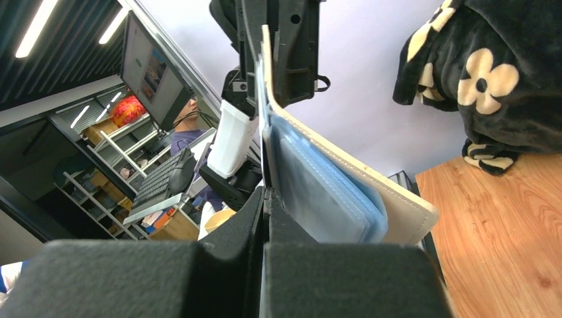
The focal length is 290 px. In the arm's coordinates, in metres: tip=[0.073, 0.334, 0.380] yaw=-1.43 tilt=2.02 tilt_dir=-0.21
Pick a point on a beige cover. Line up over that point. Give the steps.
Beige cover: at (412, 213)
Going straight down, the gripper lands: below the picture
Error right in the picture ≈ 0.052 m
Error up in the picture ≈ -0.040 m (measured in the arm's xy plane; from this camera angle, the point appears above the landing spot)
Picture right, in the arm's axes = (cos(yaw), sin(yaw)) = (cos(-1.43), sin(-1.43)) = (0.140, -0.990)
Picture up, in the arm's axes = (-sin(yaw), cos(yaw)) = (0.990, 0.140)
Move = error right × picture right + error up × picture up = 0.052 × (0.140, -0.990) + (-0.040) × (0.990, 0.140) = (-0.032, -0.057) m
New position = tip + move = (0.073, 0.334) + (-0.032, -0.057) = (0.041, 0.277) m
Length of the move = √((-0.032)² + (-0.057)²) = 0.065 m
Lined up before the move (within 0.02 m)? 0.065 ≥ 0.02, so no
